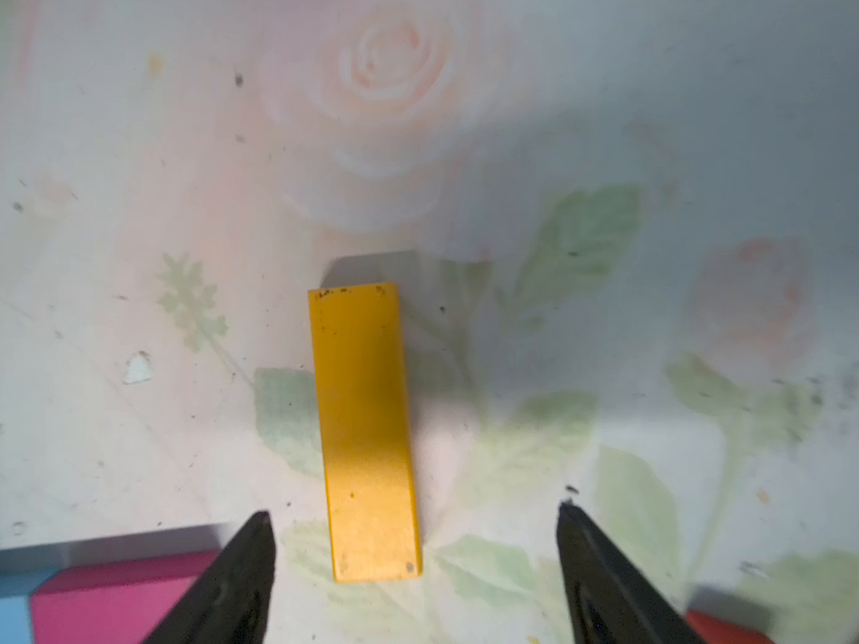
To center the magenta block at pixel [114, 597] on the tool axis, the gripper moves 10 cm left and 6 cm down.
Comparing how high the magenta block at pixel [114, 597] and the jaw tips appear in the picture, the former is lower.
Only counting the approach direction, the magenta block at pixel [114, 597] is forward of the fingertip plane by 2 cm.
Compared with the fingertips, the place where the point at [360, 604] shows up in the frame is lower.
